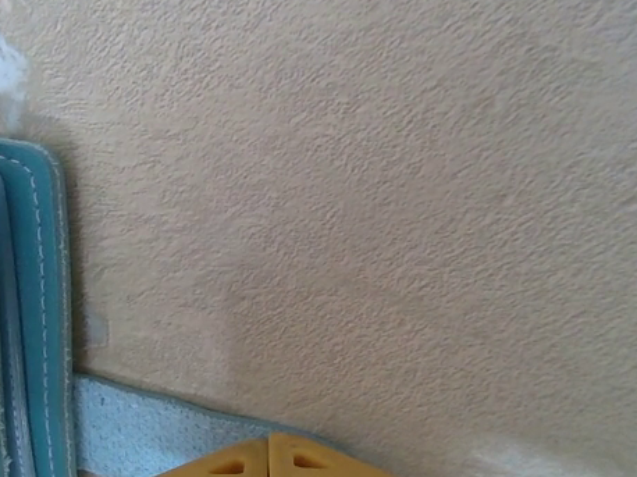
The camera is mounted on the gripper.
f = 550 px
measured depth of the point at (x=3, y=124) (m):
0.084
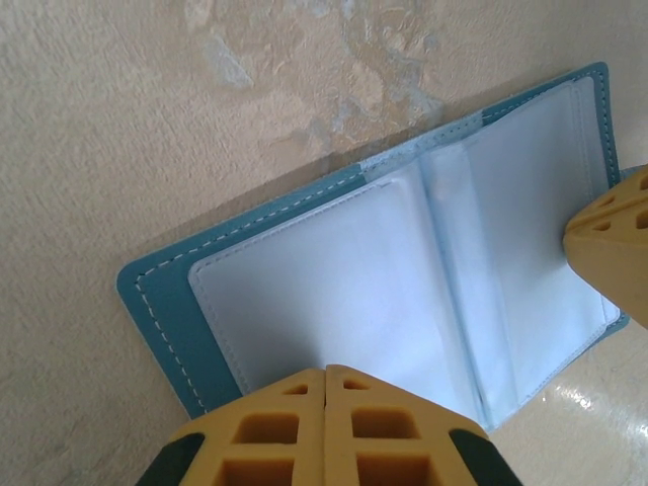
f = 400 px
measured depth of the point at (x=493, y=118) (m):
0.114
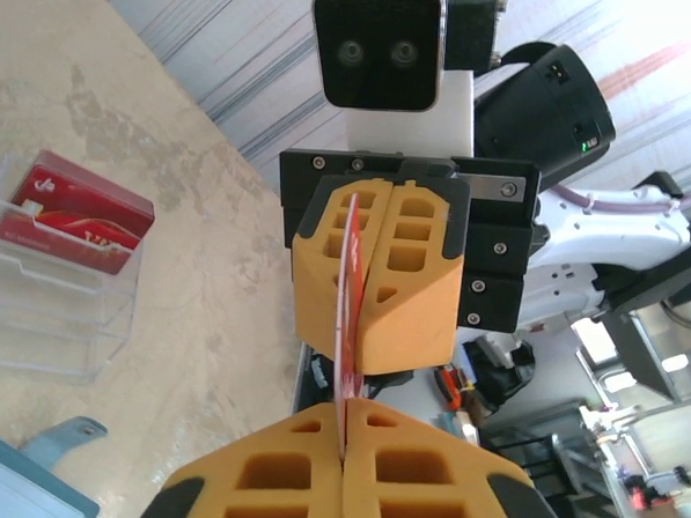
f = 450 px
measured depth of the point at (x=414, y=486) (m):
0.062
